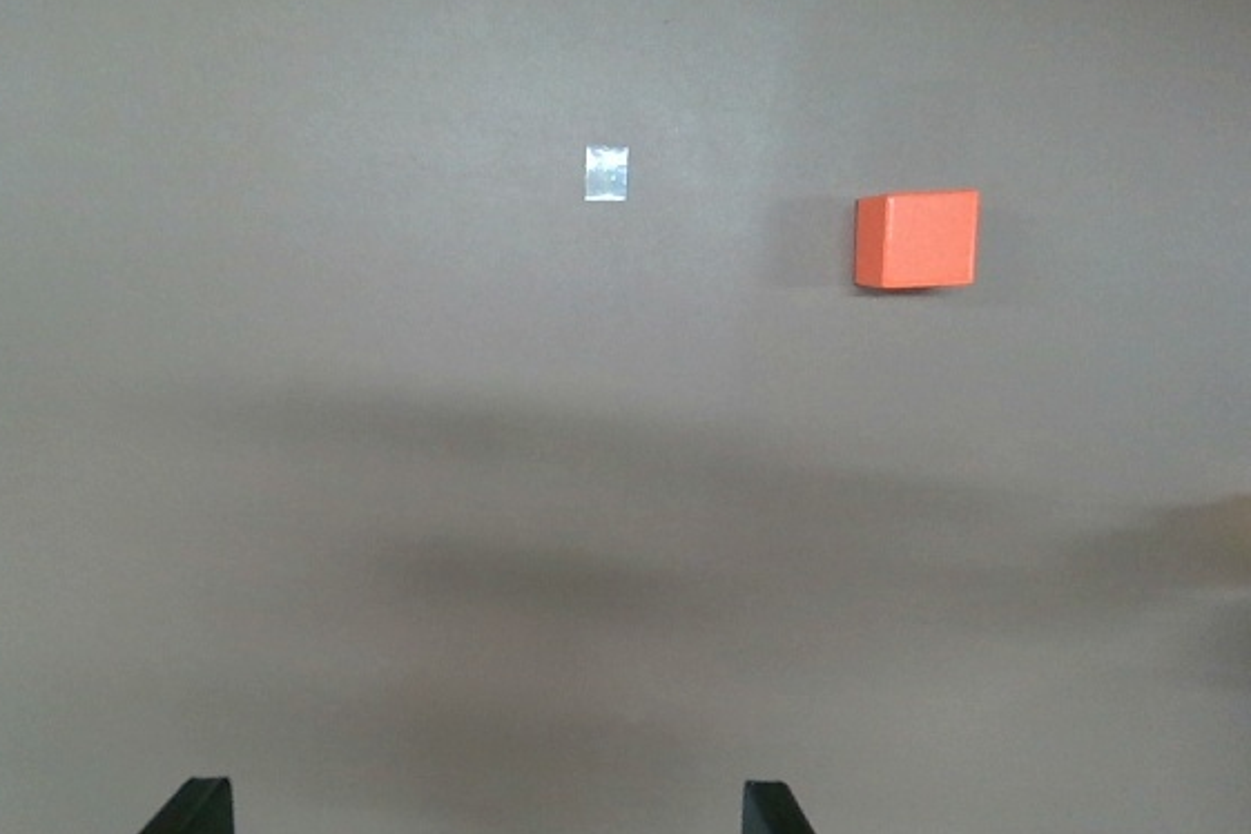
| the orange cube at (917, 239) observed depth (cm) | 46.2 |
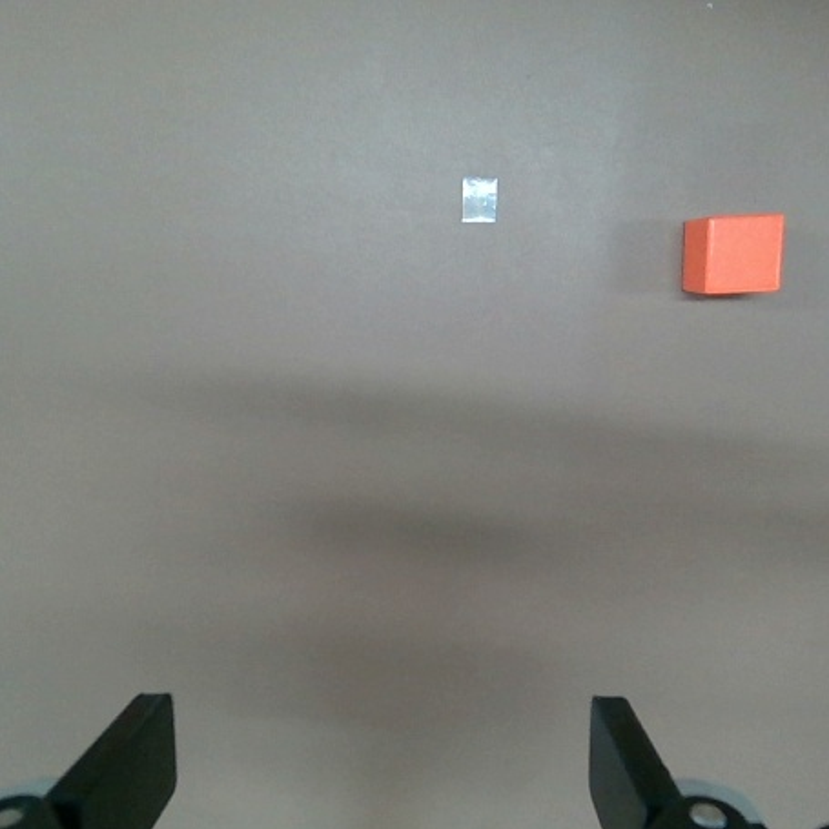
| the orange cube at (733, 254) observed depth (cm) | 46.2 |
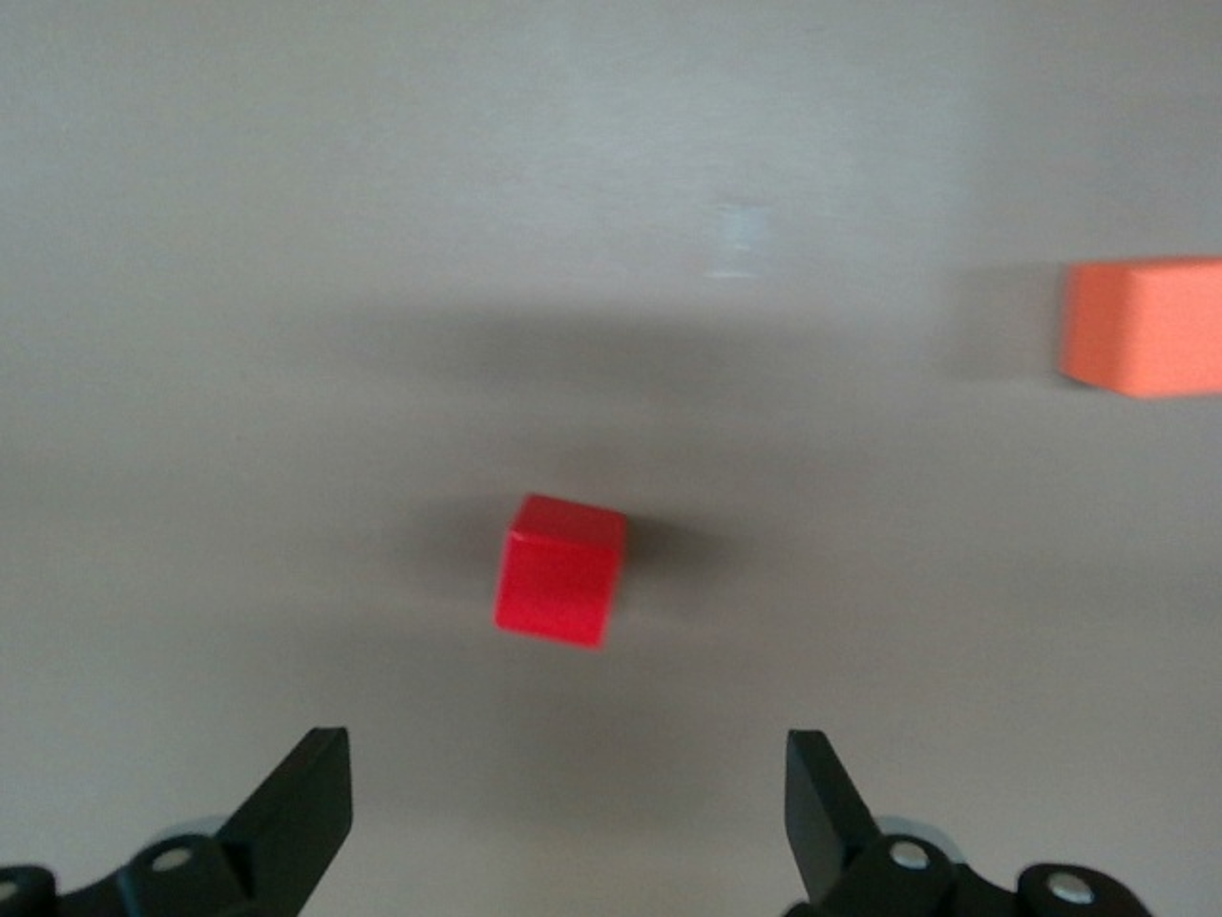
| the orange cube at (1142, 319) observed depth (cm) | 28.3 |
